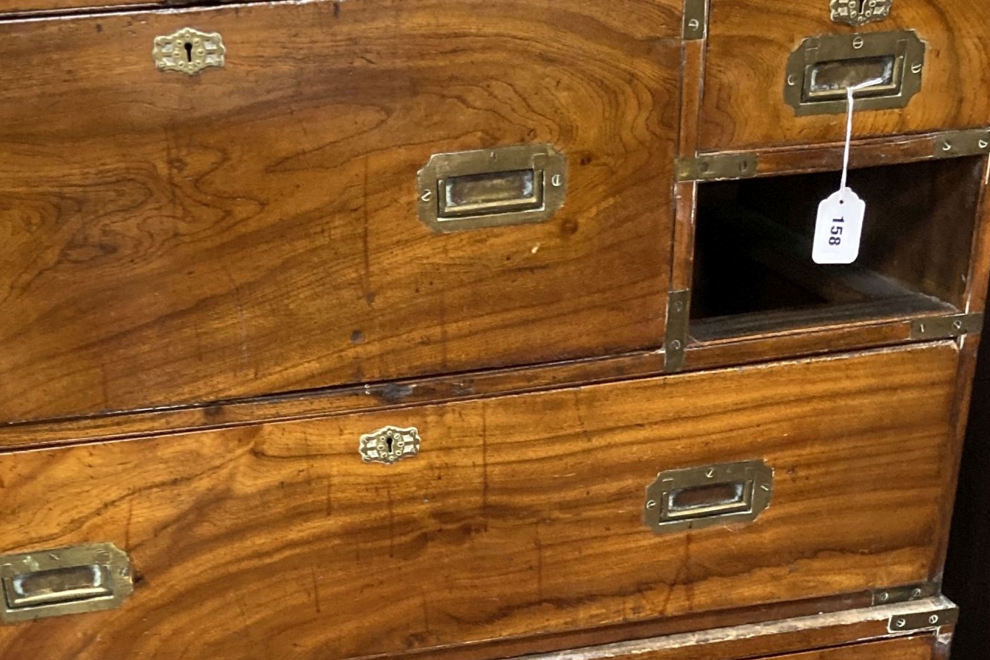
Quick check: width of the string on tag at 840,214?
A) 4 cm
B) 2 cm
A
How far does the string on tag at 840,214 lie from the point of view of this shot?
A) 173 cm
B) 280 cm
A
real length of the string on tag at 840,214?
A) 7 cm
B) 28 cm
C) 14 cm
C
